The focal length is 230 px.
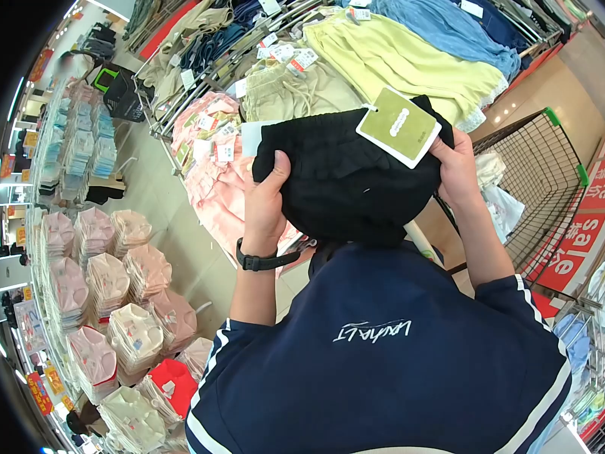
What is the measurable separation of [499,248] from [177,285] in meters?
2.400

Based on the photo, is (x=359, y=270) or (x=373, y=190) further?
(x=359, y=270)

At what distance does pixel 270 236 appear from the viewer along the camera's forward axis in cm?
30.3

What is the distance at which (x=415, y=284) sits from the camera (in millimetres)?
318

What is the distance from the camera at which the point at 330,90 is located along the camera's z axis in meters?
0.602

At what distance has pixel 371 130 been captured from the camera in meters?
0.215

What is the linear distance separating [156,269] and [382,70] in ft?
5.772

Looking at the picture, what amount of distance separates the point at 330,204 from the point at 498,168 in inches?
34.79

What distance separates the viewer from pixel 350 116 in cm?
22.3

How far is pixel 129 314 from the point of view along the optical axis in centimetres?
96.3

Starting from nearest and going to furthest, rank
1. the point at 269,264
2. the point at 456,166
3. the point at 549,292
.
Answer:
the point at 456,166, the point at 269,264, the point at 549,292

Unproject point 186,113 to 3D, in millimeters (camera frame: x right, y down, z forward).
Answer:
(-483, -459, 774)

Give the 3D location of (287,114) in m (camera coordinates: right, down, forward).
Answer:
(-0.053, -0.332, 0.630)

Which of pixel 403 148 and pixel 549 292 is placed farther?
pixel 549 292

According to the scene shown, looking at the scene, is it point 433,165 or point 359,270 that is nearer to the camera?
point 433,165

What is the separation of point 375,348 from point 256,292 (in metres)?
0.201

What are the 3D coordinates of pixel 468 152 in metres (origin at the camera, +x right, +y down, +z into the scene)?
(0.190, -0.094, 0.212)

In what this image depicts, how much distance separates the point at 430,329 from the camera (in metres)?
0.214

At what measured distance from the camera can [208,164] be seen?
61.9 centimetres

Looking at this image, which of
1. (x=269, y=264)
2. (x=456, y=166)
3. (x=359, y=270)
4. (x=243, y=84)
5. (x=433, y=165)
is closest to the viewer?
(x=456, y=166)

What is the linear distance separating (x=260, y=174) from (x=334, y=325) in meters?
0.201

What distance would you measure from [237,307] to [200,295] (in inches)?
68.87

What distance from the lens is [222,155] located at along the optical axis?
60.5 centimetres
